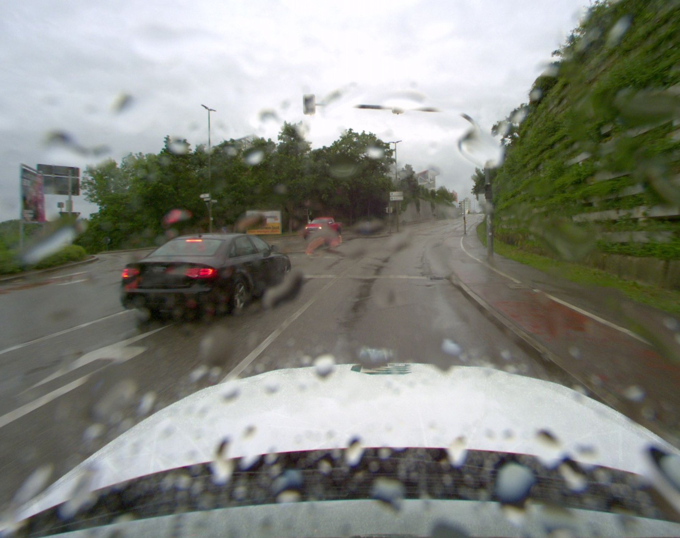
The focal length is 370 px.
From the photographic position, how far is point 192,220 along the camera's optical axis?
43736 millimetres

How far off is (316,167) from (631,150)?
3754cm

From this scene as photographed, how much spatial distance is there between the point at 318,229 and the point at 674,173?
25.0 meters

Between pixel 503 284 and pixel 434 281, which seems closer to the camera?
pixel 503 284

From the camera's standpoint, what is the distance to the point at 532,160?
694 inches

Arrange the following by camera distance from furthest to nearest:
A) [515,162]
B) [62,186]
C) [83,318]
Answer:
[515,162]
[62,186]
[83,318]

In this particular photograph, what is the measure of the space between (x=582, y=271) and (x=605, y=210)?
178cm

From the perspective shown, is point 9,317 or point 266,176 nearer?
point 9,317

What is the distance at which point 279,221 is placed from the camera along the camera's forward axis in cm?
4164

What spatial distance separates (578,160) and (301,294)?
11.5 meters

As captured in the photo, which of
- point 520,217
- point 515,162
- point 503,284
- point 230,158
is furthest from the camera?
point 230,158

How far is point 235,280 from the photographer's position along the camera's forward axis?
19.7 ft

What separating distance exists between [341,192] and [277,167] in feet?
27.9

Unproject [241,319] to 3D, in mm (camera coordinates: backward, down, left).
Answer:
(-6347, 783, 1576)

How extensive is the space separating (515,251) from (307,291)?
11617mm

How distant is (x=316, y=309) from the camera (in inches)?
274

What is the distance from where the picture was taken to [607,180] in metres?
9.49

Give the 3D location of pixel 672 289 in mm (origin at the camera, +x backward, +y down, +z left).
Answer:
(-6553, 408, -6424)

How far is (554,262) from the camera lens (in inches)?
452

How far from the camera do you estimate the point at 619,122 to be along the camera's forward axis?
390 inches

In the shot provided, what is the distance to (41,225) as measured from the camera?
17.3 metres

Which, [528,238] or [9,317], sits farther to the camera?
[528,238]

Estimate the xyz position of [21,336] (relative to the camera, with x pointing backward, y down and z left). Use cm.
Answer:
(-588, 90, 452)
